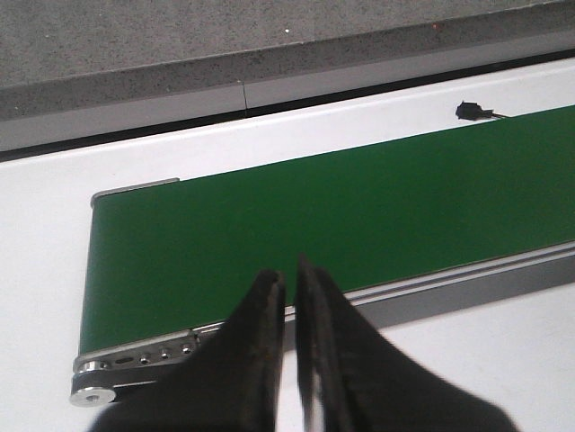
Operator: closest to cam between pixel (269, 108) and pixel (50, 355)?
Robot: It's pixel (50, 355).
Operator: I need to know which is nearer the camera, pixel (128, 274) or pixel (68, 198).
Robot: Pixel (128, 274) is the nearer one.
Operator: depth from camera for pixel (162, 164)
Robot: I'd say 52.9 centimeters.
